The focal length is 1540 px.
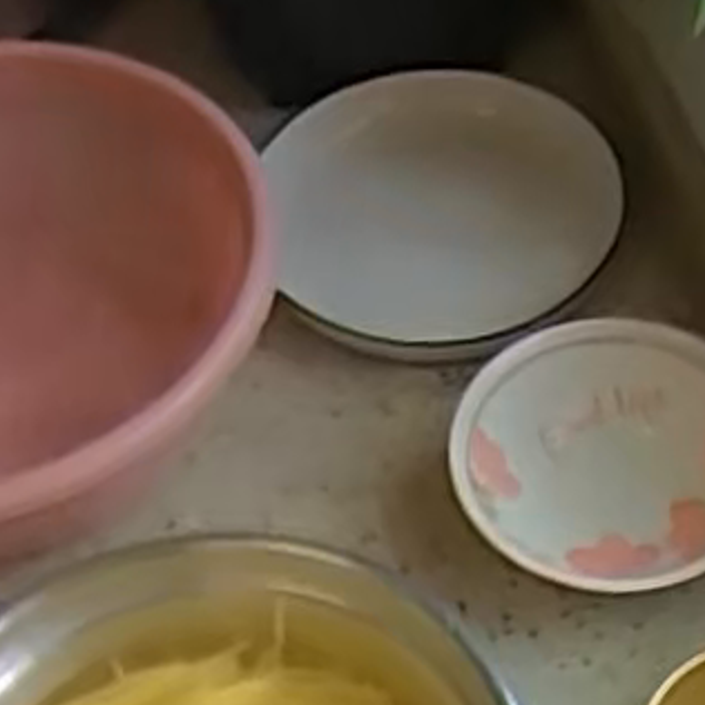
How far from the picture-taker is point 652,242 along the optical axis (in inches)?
32.32

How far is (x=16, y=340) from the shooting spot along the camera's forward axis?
33.47 inches

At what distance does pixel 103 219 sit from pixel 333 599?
280 mm

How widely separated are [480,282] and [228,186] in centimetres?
16.8

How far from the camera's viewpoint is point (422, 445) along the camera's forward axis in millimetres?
776

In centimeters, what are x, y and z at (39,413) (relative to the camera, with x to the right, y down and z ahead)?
(-16.3, 3.3, 83.9)

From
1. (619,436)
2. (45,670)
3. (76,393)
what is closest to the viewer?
(45,670)

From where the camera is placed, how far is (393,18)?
1.01 metres

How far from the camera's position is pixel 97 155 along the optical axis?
82.5 cm

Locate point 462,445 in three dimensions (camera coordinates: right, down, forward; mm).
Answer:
(52, 43, 723)

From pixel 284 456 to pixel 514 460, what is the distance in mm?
120

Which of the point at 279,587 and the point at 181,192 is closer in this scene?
the point at 279,587

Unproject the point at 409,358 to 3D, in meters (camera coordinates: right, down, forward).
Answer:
(0.030, 0.003, 0.802)

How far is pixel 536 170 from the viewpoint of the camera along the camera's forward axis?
35.10 inches

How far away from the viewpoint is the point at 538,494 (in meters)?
0.75

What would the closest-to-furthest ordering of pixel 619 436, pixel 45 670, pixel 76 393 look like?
1. pixel 45 670
2. pixel 619 436
3. pixel 76 393

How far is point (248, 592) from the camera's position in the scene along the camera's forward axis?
25.92 inches

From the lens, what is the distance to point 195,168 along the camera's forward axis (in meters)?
0.81

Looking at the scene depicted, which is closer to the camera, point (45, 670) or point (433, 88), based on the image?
point (45, 670)

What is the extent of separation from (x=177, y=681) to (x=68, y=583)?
61 mm

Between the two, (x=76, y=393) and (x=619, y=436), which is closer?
(x=619, y=436)

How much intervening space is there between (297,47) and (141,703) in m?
0.53

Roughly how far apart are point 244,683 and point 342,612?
0.05 metres
